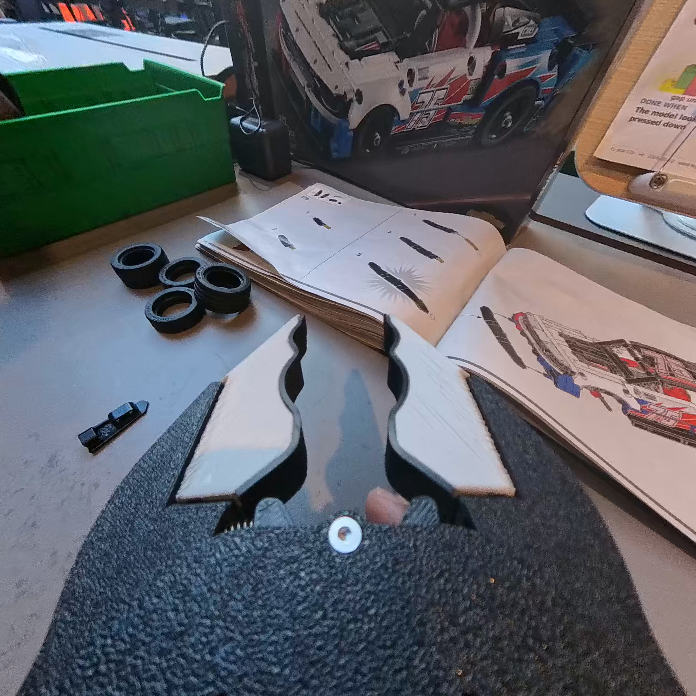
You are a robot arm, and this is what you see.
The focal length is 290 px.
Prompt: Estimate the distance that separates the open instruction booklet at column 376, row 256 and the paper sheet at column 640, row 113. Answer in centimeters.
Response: It comes to 27 centimeters.

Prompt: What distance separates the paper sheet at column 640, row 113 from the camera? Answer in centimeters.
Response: 26 centimeters from the camera.

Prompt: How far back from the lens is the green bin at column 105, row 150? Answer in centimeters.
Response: Approximately 29 centimeters.

